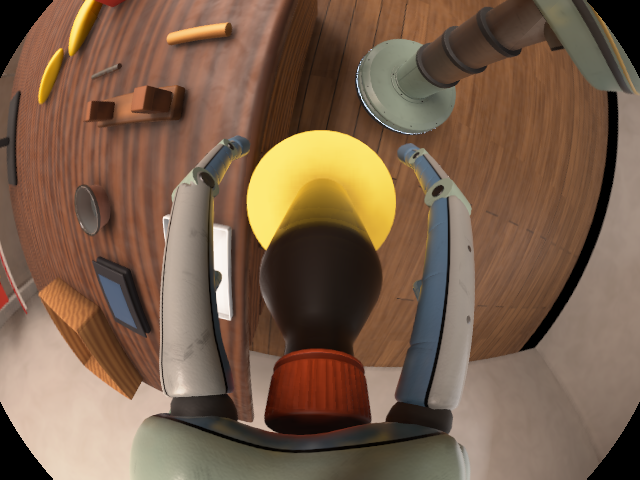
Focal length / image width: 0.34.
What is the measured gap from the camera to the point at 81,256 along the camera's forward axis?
33.1 centimetres

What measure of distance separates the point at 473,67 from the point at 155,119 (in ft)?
2.18

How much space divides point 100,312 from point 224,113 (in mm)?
710

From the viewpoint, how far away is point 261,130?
0.847ft

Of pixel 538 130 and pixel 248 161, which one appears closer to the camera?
pixel 248 161

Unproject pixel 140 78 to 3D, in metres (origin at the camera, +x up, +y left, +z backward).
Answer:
(0.260, 0.289, -0.189)

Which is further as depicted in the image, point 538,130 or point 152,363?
point 538,130

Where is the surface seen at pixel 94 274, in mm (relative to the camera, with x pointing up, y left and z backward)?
(-94, 614, -352)

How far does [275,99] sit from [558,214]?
7.829ft

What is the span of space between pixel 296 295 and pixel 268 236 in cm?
22.3

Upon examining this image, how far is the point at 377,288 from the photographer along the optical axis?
0.10 metres

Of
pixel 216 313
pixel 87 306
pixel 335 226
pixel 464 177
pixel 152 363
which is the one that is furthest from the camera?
pixel 464 177

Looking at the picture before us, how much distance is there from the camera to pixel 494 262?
50.49 inches

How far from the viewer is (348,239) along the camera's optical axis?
99mm

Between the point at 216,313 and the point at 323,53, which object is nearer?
the point at 216,313

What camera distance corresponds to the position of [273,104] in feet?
1.92

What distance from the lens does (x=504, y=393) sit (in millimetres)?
1336

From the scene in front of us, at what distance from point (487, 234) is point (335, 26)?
1598mm

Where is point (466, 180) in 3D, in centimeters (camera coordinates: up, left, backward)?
(35.7, -87.8, -105.6)

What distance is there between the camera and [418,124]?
0.72m

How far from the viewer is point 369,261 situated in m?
0.10

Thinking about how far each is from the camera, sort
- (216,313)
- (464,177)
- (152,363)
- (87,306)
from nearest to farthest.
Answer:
1. (216,313)
2. (87,306)
3. (152,363)
4. (464,177)

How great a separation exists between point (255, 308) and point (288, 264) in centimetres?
89.3
